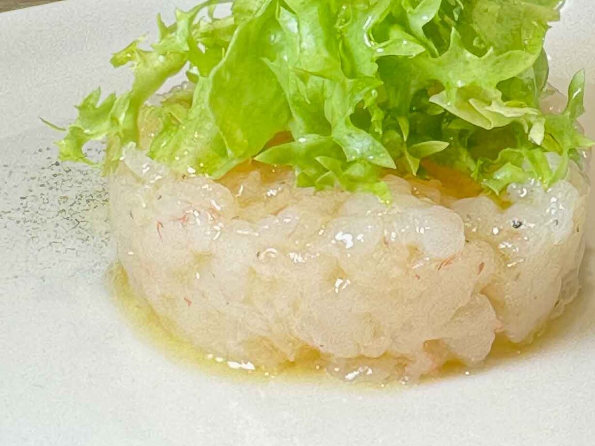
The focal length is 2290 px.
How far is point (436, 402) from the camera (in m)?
0.363
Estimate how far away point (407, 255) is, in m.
0.369
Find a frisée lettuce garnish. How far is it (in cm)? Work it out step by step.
Location: (360, 53)
Endpoints: (82, 100), (558, 15)
Size in pixels = sqrt((558 - 82)^2 + (100 - 15)^2) = 484 px
Physical size: about 8.1 cm
Distance from the camera = focal length * physical size / size in pixels = 2290 * 8.1 / 484 = 38.3 cm
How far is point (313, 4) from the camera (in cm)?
37.9
